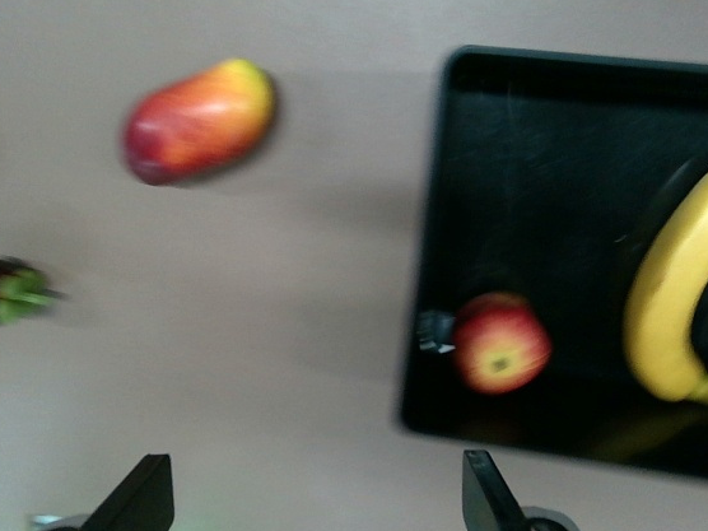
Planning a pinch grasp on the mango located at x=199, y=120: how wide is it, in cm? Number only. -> 6.2
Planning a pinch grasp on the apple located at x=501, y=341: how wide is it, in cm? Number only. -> 6.5
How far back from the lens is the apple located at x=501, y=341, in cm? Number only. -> 34.2
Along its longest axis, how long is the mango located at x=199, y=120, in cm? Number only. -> 11.8
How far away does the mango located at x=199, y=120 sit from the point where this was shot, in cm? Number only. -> 32.7
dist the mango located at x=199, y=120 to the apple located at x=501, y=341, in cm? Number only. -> 25.4
